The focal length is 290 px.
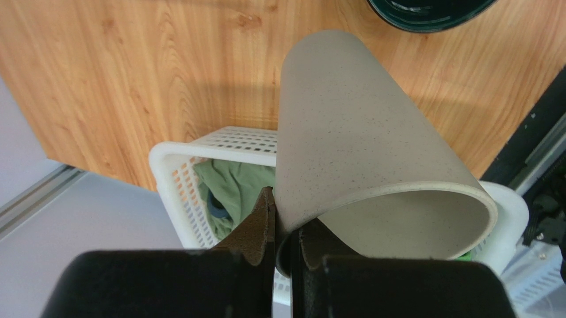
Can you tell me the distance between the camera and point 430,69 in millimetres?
270

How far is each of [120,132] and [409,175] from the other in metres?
0.479

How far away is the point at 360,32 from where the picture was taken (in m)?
0.267

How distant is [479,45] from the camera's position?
0.809 ft

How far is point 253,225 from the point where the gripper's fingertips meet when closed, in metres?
0.056

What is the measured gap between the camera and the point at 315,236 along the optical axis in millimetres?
86

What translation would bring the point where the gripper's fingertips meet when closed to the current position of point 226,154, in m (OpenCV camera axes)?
(-0.055, -0.026, 0.115)

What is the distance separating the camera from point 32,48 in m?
0.398

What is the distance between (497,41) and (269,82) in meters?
0.217

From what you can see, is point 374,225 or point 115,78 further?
point 115,78

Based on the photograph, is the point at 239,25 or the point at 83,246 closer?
the point at 239,25

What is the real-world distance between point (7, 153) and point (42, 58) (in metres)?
0.211

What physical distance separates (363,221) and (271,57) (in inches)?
8.58

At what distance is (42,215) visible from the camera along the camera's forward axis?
1.762 ft

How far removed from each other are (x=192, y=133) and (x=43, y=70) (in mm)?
241

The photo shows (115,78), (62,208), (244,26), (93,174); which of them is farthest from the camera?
(93,174)

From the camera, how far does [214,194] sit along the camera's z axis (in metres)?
0.367

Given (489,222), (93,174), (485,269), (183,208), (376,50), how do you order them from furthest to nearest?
(93,174) → (183,208) → (376,50) → (489,222) → (485,269)

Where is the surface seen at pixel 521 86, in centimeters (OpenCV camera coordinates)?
(21.1, -6.8, 25.6)

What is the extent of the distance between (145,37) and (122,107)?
128mm

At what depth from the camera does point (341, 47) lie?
157 millimetres

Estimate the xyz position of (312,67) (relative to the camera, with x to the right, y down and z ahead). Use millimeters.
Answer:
(13, -48, 147)

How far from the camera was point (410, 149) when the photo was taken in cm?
9.3

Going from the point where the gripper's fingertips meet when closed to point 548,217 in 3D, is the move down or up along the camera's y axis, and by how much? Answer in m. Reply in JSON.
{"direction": "down", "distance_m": 0.044}

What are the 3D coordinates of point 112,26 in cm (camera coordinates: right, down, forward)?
(-20.8, -16.2, 33.9)

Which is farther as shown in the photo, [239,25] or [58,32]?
[58,32]

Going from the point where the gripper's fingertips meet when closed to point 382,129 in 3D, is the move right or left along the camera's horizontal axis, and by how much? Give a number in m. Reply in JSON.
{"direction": "right", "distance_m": 0.034}
